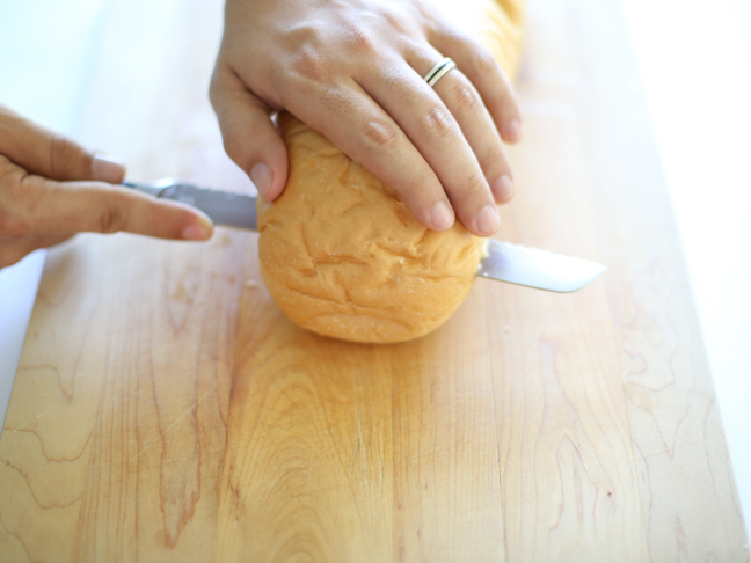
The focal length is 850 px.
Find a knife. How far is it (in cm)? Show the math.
Location: (491, 265)
Edge pixels: (123, 182), (592, 279)
Size in the image = √((592 − 123)² + (279 − 182)²) = 479 px
Real size ≈ 24.0 cm
Distance = focal length × real size / size in the image = 850 × 24.0 / 479 = 42.6 cm
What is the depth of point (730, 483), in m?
0.398
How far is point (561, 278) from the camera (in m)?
0.421
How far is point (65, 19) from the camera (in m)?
0.549
